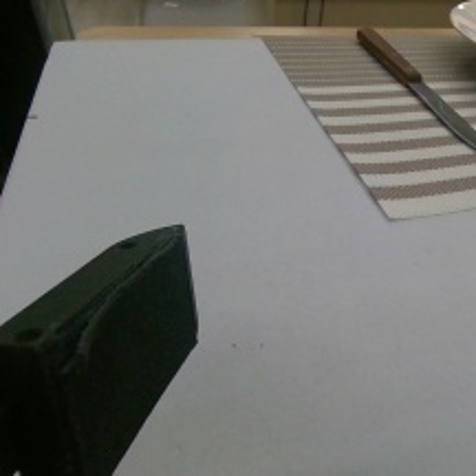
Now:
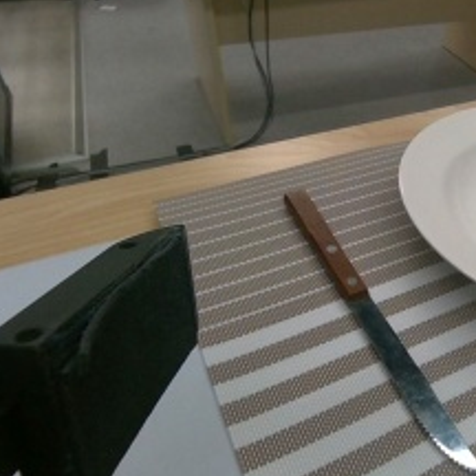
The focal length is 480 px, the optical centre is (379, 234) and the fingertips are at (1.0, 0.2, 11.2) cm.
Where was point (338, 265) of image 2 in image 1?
[400, 61]
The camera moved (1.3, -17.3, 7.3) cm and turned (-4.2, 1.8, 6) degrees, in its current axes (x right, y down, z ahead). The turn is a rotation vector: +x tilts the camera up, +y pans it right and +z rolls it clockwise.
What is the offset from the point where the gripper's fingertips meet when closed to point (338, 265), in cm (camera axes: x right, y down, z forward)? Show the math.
In image 1: (400, 61)
Lens distortion: small
With the camera's turn undone = (400, 61) rotated by (4.2, -1.8, -6) degrees = (365, 20)
Shift in y = 20 - 265 = -245 px
Pixels from centre = 20 - 234 = -214 px
Depth = (focal length * move down - pixels from centre * move ahead) / shift = (480 * (-17.3) - (-214) * 7.3) / (-245) = (-8304 - (-1562.2)) / (-245) = -6741.8 / (-245) = 27.5 cm
Right of the camera = (x - centre x) * depth / focal length = (338 - 379) * 27.5 / 480 = -2.3 cm
Down from the camera = (y - centre y) * depth / focal length = (265 - 234) * 27.5 / 480 = 1.8 cm
Offset = (right, down, depth) - fingertips = (-2.3, 1.8, 27.5) - (1.0, 0.2, 11.2) = (-3.3, 1.6, 16.3) cm
If I closed now, would that point be between the fingertips? no
